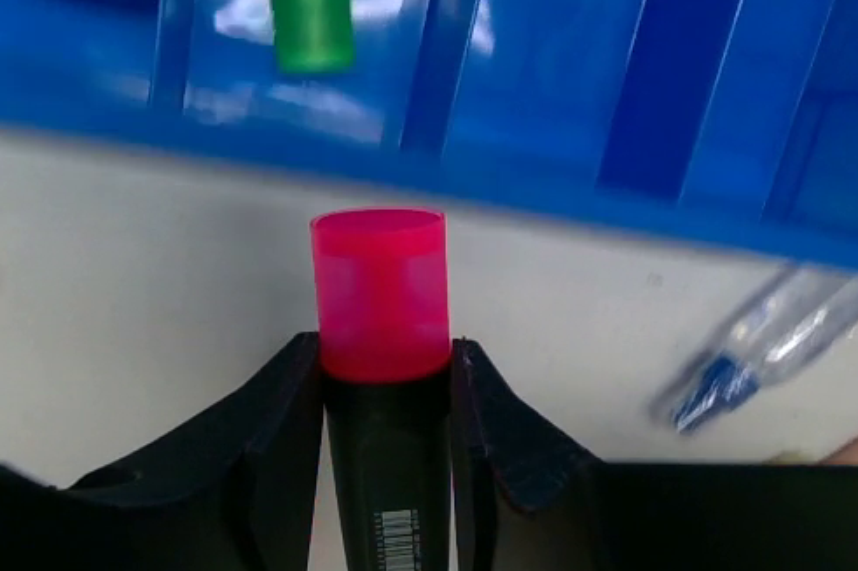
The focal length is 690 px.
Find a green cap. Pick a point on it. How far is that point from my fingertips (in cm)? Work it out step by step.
Where the fingertips would meet: pixel (388, 352), depth: about 14.9 cm
Green cap: pixel (311, 7), depth: about 21.9 cm
Ahead = object depth - fingertip depth = 21.9 - 14.9 = 7.0 cm
Right of the fingertips: about -2.7 cm
Down from the fingertips: about -10.3 cm
Total distance = sqrt(ahead^2 + right^2 + down^2) = sqrt(7.0^2 + (-2.7)^2 + (-10.3)^2) = 12.7 cm
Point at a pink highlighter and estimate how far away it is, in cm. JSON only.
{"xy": [378, 259], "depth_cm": 12.2}
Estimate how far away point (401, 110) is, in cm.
25.3
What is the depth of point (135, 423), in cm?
27.6
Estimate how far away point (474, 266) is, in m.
0.28
